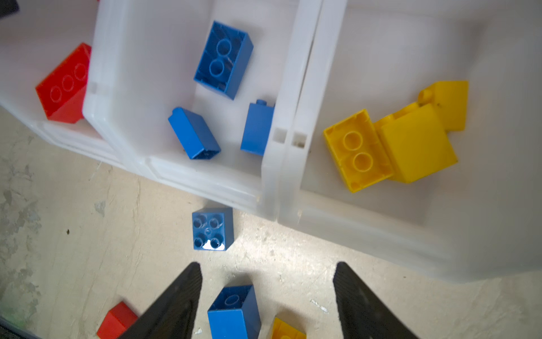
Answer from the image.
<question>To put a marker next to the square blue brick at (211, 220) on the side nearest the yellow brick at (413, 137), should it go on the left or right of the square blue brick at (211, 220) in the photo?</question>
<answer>right</answer>
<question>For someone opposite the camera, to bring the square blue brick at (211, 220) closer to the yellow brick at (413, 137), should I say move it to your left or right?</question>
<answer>left</answer>
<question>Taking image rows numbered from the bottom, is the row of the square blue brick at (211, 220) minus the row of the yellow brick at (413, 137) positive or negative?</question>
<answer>negative</answer>
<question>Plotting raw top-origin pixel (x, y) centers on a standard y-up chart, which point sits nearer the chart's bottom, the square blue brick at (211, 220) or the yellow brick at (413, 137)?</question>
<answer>the yellow brick</answer>
